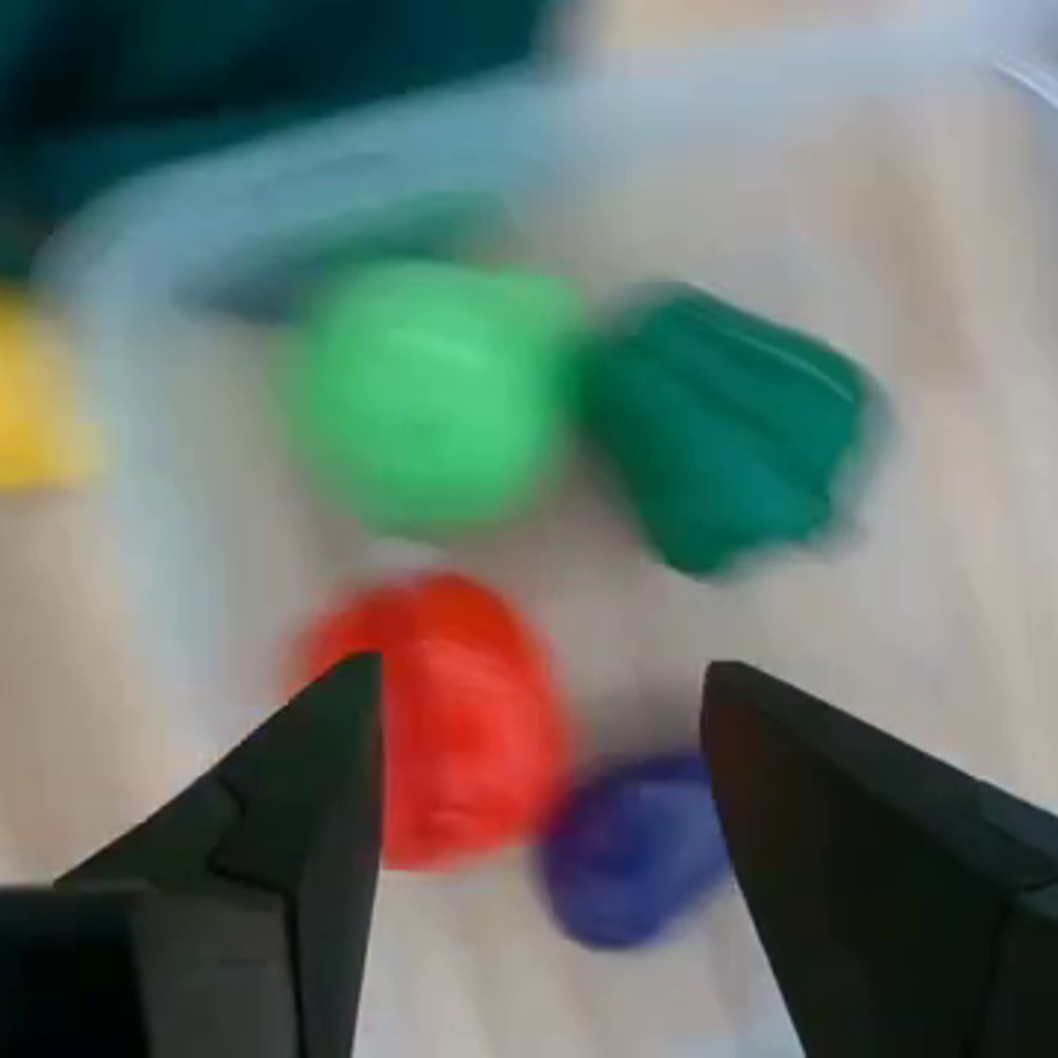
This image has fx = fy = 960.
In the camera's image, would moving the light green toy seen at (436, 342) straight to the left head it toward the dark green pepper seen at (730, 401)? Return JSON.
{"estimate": "no"}
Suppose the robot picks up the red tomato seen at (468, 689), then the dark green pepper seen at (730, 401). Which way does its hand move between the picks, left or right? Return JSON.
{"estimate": "right"}
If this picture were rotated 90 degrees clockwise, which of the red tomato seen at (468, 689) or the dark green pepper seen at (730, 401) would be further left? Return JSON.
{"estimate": "the red tomato"}
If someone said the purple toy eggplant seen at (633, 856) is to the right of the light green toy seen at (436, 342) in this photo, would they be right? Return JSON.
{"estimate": "yes"}
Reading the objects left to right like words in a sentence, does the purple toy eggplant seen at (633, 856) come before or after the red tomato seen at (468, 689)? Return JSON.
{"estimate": "after"}
